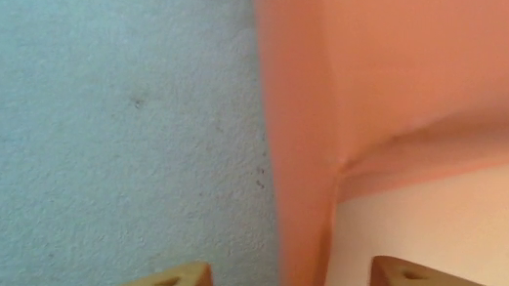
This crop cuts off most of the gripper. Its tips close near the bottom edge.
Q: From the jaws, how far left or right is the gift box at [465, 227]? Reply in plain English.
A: Looks like 5.7 cm right.
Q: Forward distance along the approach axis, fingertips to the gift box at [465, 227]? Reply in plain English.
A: Approx. 2.7 cm.
